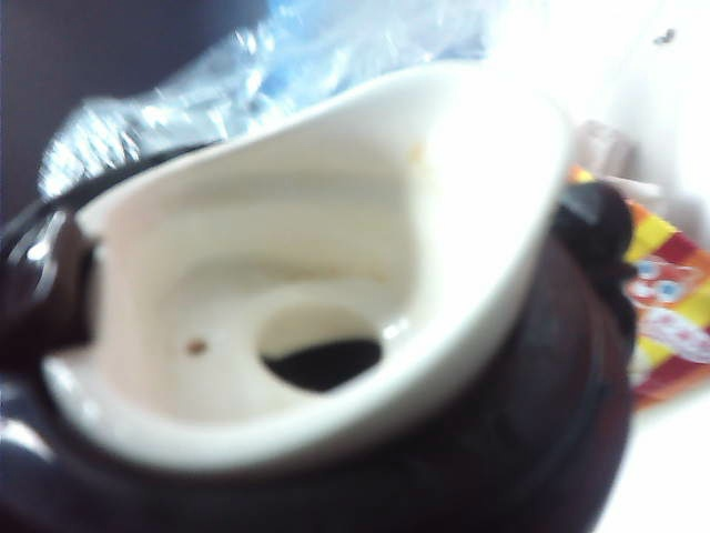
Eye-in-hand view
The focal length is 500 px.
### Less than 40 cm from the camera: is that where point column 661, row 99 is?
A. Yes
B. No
A

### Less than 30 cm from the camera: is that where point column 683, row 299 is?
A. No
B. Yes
B

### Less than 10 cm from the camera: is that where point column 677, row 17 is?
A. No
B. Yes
A

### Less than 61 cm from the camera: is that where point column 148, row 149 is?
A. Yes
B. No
A

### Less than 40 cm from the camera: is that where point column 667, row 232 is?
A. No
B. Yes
B

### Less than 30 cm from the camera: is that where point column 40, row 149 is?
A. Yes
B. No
B

